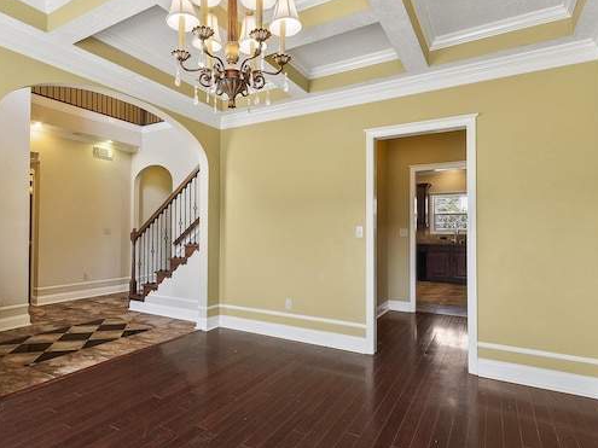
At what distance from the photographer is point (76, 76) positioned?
3.06 metres

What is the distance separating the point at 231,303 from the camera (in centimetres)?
482

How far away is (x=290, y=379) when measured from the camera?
127 inches

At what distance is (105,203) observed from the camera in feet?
22.7

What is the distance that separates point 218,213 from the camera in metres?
4.91

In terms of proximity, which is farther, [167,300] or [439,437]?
[167,300]

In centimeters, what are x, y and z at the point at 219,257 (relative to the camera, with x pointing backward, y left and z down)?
(-492, 115, 48)

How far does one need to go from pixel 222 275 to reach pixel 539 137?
3857 millimetres

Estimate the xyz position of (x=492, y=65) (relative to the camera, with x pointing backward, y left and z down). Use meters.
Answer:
(-3.50, -1.78, -1.48)

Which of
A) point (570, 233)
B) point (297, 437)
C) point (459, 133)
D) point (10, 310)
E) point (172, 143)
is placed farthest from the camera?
point (172, 143)

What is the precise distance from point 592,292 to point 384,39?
2818 mm

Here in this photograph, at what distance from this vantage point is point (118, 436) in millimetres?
2212

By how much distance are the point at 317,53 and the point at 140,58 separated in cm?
180

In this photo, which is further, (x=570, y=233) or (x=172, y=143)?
(x=172, y=143)

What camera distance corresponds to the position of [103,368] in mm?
3254

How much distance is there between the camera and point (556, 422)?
270 centimetres

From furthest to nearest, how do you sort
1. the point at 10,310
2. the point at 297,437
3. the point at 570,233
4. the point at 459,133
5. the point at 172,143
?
the point at 172,143 → the point at 459,133 → the point at 10,310 → the point at 570,233 → the point at 297,437

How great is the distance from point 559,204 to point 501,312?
41.8 inches

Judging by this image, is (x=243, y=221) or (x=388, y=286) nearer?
(x=243, y=221)

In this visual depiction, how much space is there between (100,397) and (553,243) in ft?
13.2

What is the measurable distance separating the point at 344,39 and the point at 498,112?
160cm

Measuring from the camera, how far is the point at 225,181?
495 centimetres

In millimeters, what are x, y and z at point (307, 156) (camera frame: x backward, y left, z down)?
(-4403, -85, -836)
